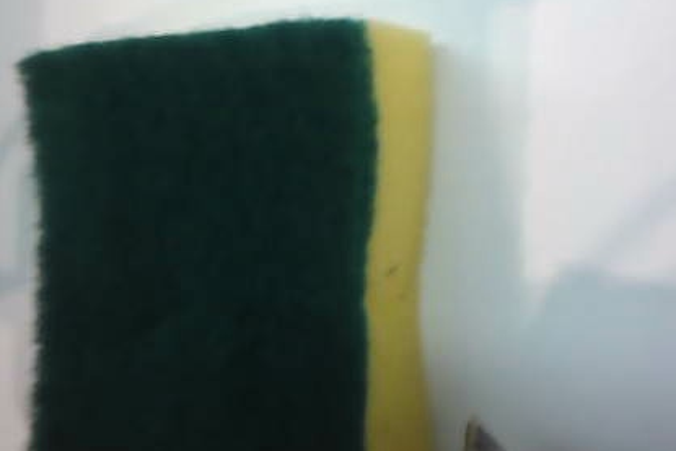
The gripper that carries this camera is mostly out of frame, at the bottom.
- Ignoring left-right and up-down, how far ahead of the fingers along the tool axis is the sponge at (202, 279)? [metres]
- roughly 0.028 metres
